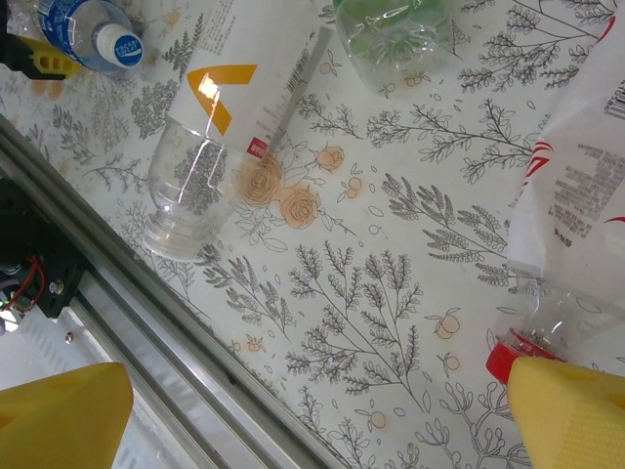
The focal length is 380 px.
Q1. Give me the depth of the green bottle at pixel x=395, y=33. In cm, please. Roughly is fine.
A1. Approximately 19 centimetres

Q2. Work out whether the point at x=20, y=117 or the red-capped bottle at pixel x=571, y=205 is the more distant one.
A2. The point at x=20, y=117

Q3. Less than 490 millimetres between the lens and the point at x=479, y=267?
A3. Yes

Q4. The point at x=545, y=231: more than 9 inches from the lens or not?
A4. No

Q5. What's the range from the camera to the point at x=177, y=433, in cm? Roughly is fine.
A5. Approximately 28 centimetres

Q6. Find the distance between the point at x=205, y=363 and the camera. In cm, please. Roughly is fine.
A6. Approximately 28 centimetres

